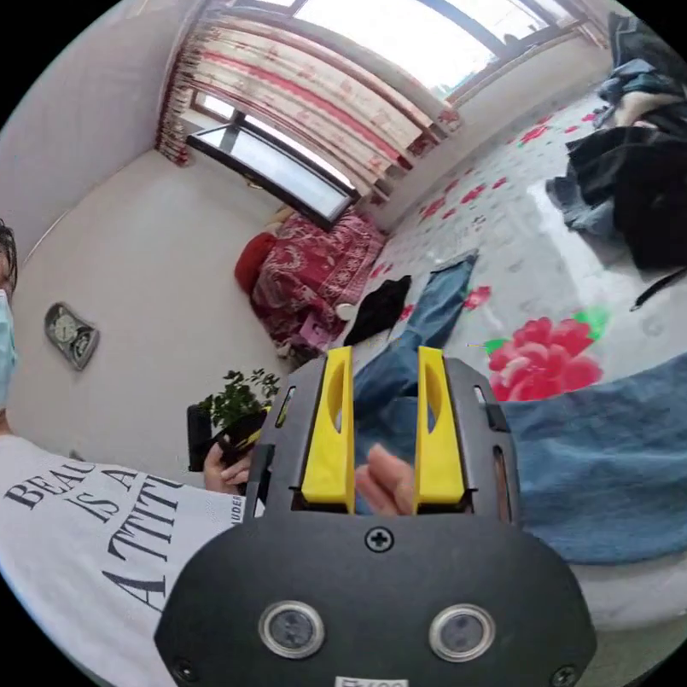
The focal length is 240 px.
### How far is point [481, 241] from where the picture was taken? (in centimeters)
roughly 66.8 cm

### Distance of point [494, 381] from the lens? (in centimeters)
roughly 36.9 cm

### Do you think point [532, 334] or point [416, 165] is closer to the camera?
point [532, 334]

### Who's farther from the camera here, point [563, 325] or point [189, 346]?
point [189, 346]

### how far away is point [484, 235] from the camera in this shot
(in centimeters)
roughly 67.3 cm

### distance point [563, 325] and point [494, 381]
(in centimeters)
roughly 16.1 cm

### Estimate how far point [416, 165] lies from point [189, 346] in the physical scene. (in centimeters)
roughly 204.3 cm

